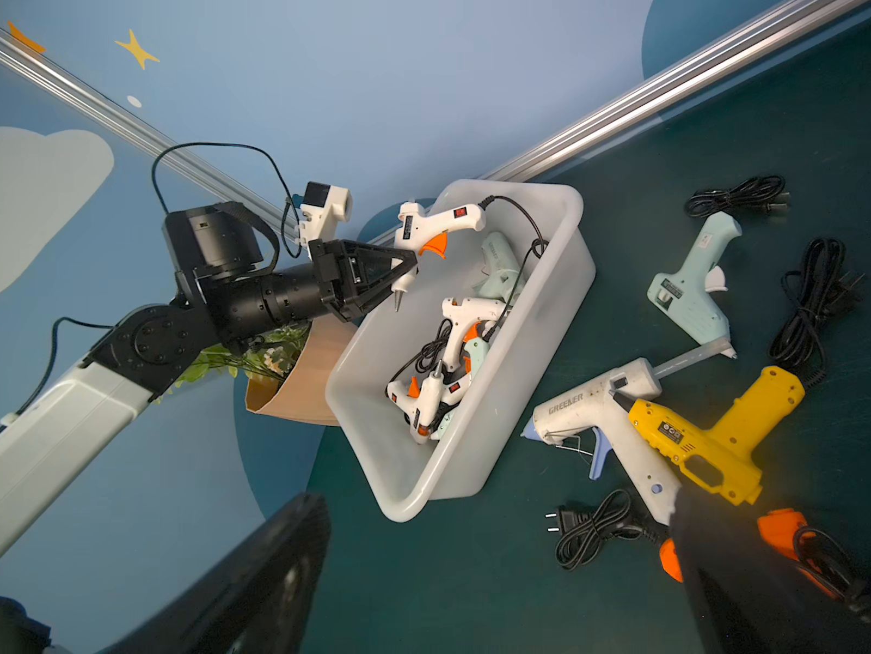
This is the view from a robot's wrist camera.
Operator: When listing objects in order starting from the image's left edge, does the blue trigger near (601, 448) come after or before the gripper?
Robot: after
Operator: Would a robot be mistaken if it reported that the white glue gun near (423, 230) appears left of the yellow glue gun near (710, 455) in the camera image?
Robot: no
Operator: Which of the blue trigger or the white glue gun near (423, 230) does not have the other one to its right, from the camera's view?
Robot: the blue trigger
Operator: If only the right half of the picture were blacked out, would the yellow glue gun near (710, 455) be mostly blacked out too?
Robot: yes
